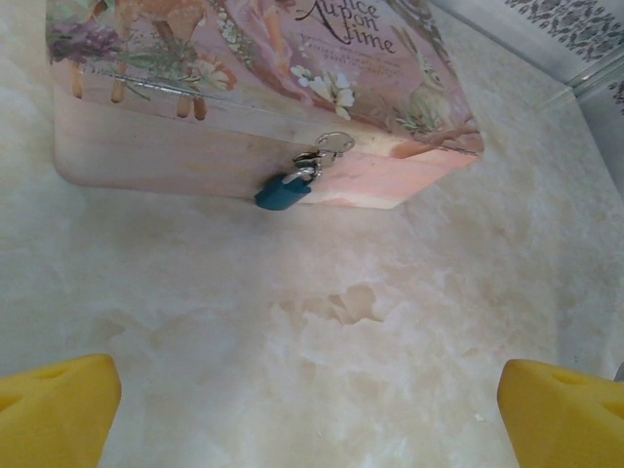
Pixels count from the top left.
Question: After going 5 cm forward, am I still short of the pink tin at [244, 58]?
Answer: Yep

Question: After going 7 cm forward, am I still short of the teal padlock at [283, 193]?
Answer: Yep

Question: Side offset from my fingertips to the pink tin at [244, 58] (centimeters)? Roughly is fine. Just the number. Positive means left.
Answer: 3

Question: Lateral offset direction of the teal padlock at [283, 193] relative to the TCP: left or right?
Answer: left

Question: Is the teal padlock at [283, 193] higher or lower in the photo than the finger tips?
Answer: Higher

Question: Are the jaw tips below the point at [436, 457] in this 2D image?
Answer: Nope

